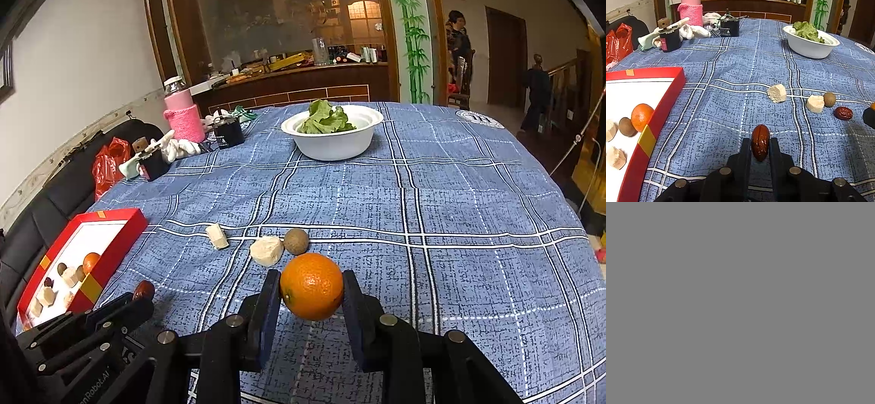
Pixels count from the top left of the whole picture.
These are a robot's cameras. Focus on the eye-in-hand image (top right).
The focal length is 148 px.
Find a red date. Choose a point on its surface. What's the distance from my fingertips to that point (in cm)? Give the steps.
Where the fingertips would meet: at (759, 142), depth: about 13.1 cm
Red date: at (760, 145), depth: about 11.5 cm
Forward = object depth - fingertip depth = 11.5 - 13.1 = -1.6 cm
Right of the fingertips: about 0.1 cm
Down from the fingertips: about -0.1 cm
Total distance = sqrt(forward^2 + right^2 + down^2) = sqrt((-1.6)^2 + 0.1^2 + (-0.1)^2) = 1.6 cm
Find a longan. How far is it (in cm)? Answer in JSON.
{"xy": [829, 99], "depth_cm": 20.4}
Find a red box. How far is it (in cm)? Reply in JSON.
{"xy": [654, 119], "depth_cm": 13.6}
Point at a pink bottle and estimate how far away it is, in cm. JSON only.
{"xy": [691, 6], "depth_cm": 35.5}
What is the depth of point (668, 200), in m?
0.051
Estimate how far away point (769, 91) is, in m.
0.211
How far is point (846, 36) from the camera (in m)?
3.694
